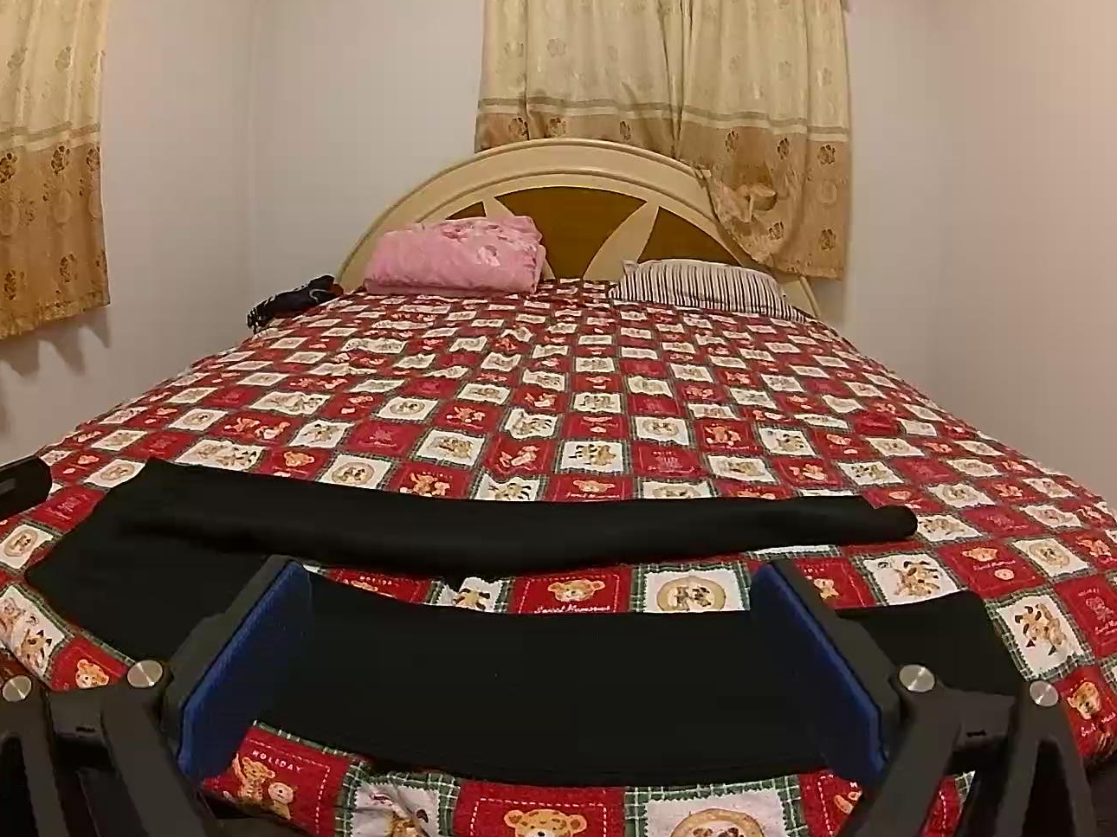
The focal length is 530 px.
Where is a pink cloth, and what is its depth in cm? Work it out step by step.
Position in the image: (477, 253)
Opposite edges: (372, 254), (544, 254)
Size in pixels = 544 - 372 = 172 px
Real size ≈ 57.1 cm
Distance from the camera = focal length * real size / size in pixels = 530 * 57.1 / 172 = 175.9 cm
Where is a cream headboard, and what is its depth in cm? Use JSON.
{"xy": [607, 206], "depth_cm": 184.4}
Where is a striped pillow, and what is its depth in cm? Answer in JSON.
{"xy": [698, 284], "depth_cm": 158.6}
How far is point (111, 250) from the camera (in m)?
1.348
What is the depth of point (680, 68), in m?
1.658
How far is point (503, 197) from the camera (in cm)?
189.3
